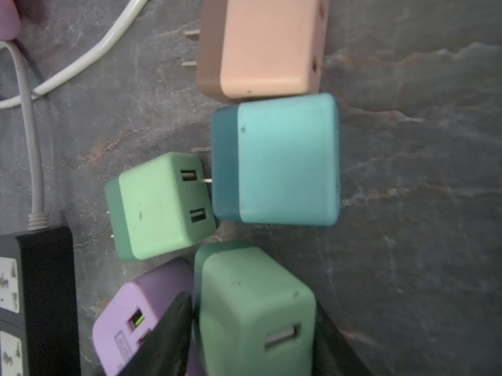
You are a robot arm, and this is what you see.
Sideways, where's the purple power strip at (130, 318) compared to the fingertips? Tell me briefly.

About 5.1cm left.

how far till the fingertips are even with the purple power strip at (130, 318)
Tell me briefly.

I'd say 0.7cm.

